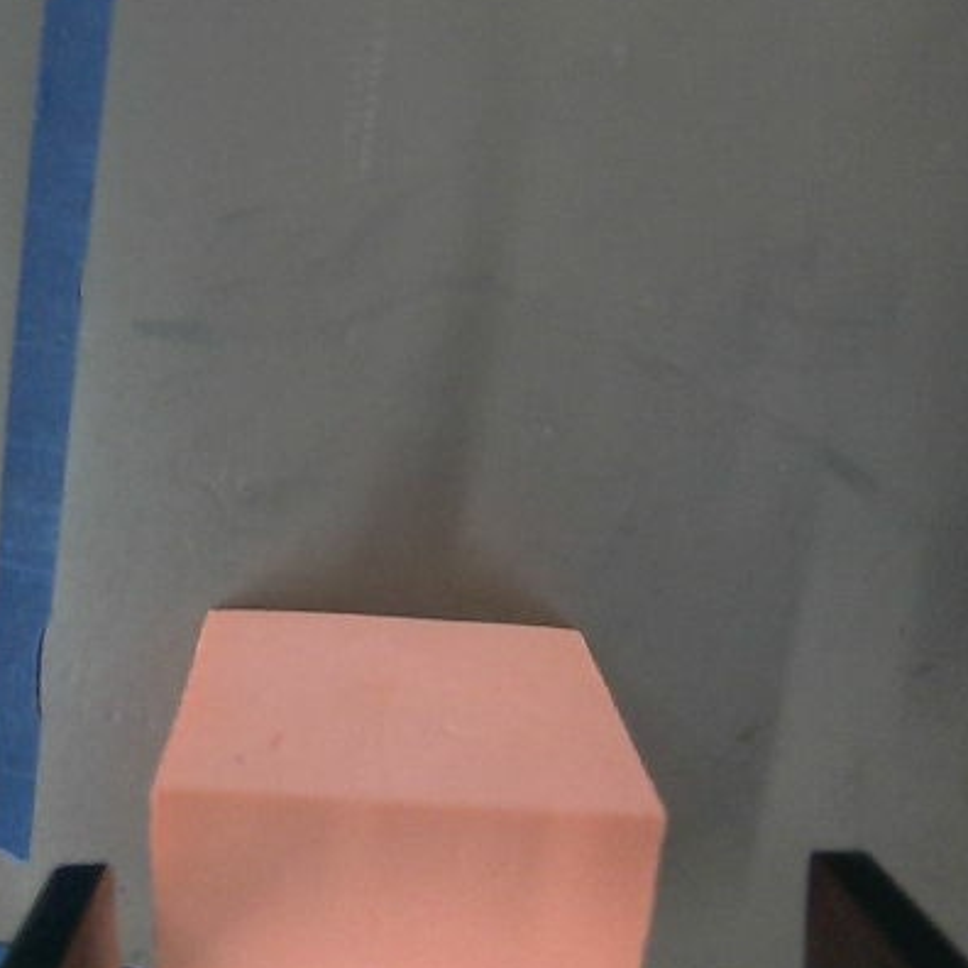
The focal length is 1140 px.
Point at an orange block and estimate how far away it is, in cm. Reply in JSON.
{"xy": [409, 812], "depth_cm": 13.4}
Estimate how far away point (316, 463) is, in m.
0.185
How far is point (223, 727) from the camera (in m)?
0.149
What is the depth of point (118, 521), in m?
0.188
